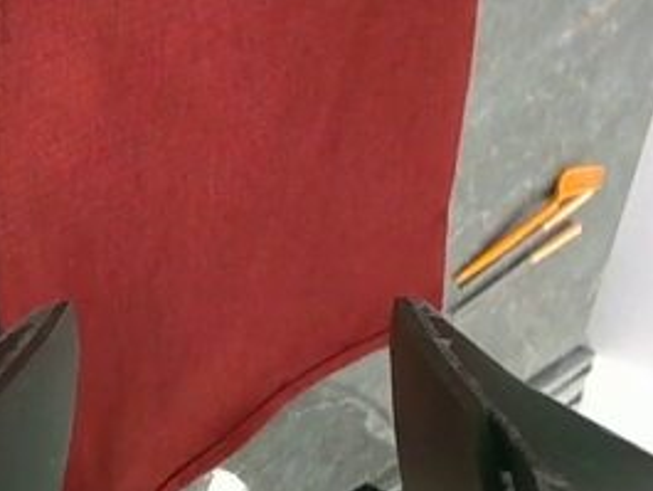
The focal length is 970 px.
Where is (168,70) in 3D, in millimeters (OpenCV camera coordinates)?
(-50, -55, 299)

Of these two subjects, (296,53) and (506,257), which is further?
(506,257)

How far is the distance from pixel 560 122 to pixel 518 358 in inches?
7.71

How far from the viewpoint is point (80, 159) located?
28.2 cm

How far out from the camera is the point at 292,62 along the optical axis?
34.7cm

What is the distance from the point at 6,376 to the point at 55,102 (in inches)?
6.71

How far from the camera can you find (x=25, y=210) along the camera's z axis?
273 millimetres

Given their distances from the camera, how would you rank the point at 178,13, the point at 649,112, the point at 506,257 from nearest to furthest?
the point at 178,13 < the point at 506,257 < the point at 649,112

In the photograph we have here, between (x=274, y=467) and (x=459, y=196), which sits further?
(x=459, y=196)

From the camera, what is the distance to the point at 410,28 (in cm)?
39.5

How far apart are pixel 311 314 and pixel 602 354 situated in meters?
0.55

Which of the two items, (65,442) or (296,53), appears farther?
(296,53)

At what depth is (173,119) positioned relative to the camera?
30.9 cm

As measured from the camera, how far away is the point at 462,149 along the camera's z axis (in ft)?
1.72

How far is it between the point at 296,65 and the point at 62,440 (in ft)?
0.77

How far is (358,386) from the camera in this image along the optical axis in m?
0.52

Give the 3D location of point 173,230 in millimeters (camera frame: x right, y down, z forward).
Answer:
(-53, -5, 331)

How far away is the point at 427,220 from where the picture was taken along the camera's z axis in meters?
0.47

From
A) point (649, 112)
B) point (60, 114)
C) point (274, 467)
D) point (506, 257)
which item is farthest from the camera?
point (649, 112)

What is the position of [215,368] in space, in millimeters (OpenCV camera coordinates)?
(-45, 49, 386)

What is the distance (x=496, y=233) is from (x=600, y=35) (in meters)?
0.15

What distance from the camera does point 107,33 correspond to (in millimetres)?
271

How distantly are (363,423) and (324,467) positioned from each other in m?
0.04
